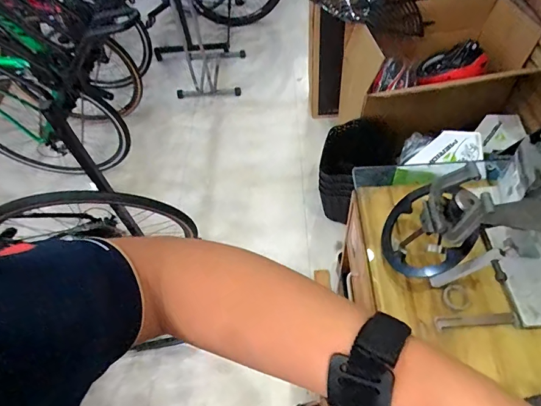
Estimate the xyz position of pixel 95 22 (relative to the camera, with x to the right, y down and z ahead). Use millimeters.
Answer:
(-466, -481, 1008)

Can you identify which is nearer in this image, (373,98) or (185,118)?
(373,98)

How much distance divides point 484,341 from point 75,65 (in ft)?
4.692

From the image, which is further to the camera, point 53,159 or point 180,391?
point 53,159

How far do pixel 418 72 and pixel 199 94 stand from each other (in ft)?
4.584

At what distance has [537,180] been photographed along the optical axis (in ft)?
2.128

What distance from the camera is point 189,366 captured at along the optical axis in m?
1.392

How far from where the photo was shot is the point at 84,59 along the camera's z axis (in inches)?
50.35

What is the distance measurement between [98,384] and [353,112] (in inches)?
67.70

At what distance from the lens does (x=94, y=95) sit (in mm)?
1559

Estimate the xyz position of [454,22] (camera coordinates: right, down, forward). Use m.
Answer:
(0.833, -0.816, 1.710)

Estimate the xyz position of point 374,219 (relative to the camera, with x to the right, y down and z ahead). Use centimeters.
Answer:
(21.8, 3.4, 79.1)

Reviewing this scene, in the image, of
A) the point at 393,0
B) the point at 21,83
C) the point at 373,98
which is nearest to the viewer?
the point at 21,83

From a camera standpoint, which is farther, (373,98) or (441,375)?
(373,98)

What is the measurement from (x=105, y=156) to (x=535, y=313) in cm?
189.6

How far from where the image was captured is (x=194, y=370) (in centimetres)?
138.1

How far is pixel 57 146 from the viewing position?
1.680 meters

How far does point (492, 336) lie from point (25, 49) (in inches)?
65.26

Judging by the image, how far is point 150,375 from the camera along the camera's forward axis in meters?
1.399

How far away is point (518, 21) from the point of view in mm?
1706

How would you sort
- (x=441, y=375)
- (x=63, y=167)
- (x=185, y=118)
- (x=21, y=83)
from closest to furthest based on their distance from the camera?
(x=441, y=375) < (x=21, y=83) < (x=63, y=167) < (x=185, y=118)

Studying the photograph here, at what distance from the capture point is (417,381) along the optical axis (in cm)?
19.5

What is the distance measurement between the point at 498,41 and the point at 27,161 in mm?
2308
